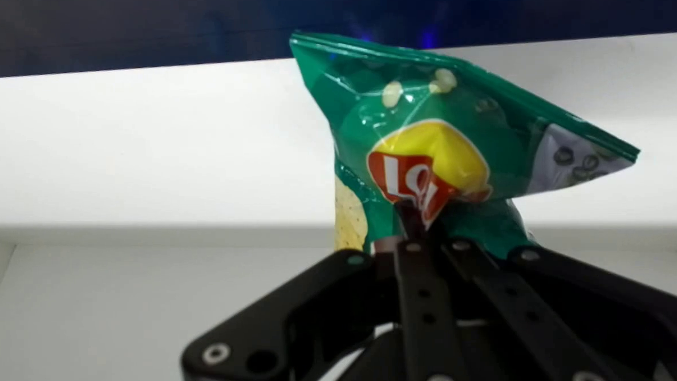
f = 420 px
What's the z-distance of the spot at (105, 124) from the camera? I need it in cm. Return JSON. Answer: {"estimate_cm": 28.9}
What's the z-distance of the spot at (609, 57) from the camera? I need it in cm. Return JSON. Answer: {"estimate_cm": 20.7}
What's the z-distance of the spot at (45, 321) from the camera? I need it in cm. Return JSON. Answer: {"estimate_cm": 53.0}
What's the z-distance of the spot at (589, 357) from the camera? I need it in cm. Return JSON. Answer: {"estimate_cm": 7.7}
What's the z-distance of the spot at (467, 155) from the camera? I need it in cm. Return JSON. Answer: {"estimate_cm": 13.2}
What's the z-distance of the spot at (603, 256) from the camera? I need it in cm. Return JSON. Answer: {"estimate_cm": 46.8}
